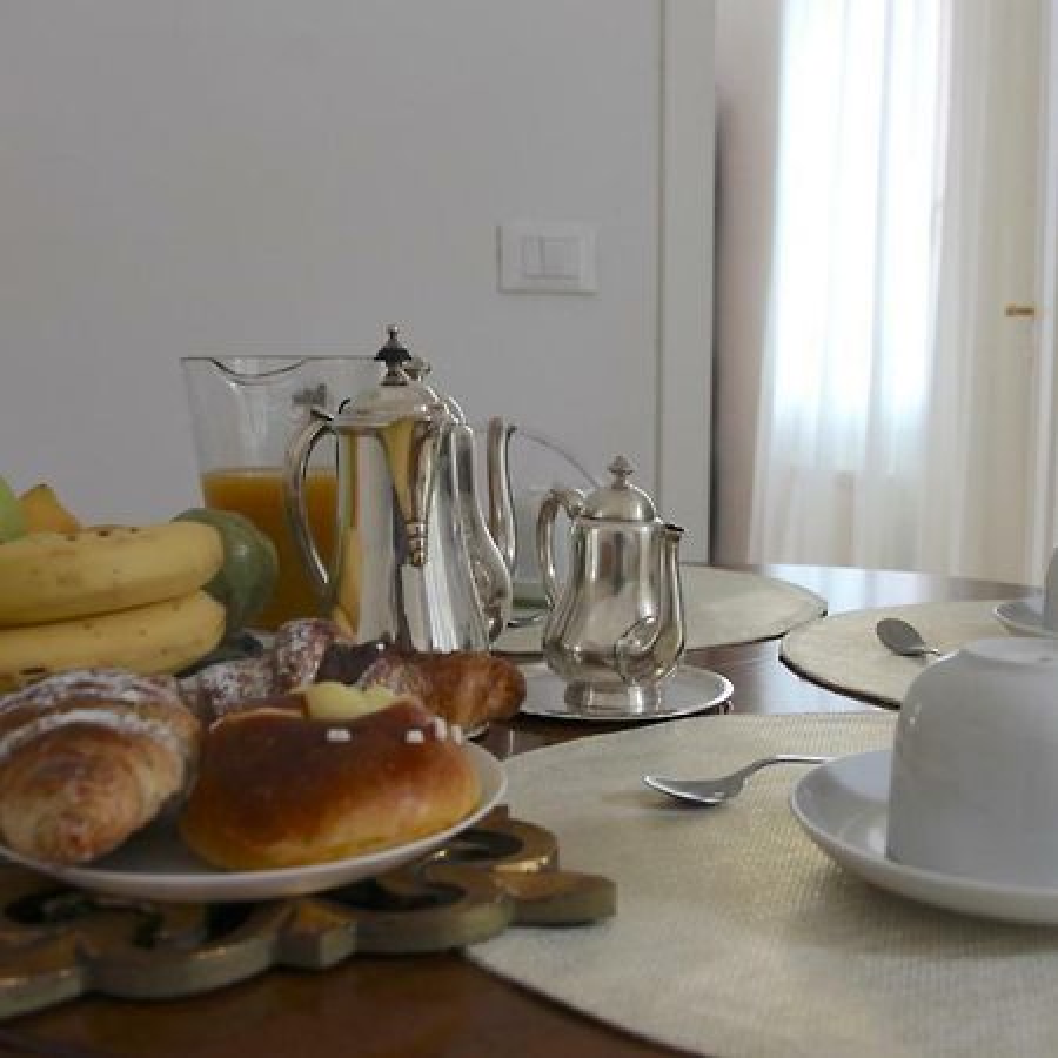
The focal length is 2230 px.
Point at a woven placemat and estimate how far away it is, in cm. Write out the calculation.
Pixel: (715, 610)
Edges: (497, 640), (821, 598)
Size in pixels = √((821 - 497)² + (640 - 598)²) = 327 px
Actual size ≈ 22.3 cm
Distance = focal length · actual size / size in pixels = 2230 · 22.3 / 327 = 152.1 cm
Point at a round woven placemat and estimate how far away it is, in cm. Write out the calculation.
Pixel: (873, 661)
Edges: (788, 664), (998, 621)
Size in pixels = √((998 - 788)² + (664 - 621)²) = 214 px
Actual size ≈ 12.9 cm
Distance = focal length · actual size / size in pixels = 2230 · 12.9 / 214 = 134.4 cm
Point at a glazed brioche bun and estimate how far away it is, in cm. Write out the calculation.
Pixel: (323, 786)
Edges: (186, 805), (471, 765)
Size in pixels = √((471 - 186)² + (805 - 765)²) = 288 px
Actual size ≈ 11.5 cm
Distance = focal length · actual size / size in pixels = 2230 · 11.5 / 288 = 89.0 cm
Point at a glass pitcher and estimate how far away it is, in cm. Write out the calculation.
Pixel: (259, 450)
Edges: (259, 356), (288, 619)
Size in pixels = √((288 - 259)² + (619 - 356)²) = 265 px
Actual size ≈ 17.0 cm
Distance = focal length · actual size / size in pixels = 2230 · 17.0 / 265 = 143.1 cm
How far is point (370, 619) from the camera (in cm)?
121.0
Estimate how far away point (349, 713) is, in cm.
93.2
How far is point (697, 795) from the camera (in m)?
1.032
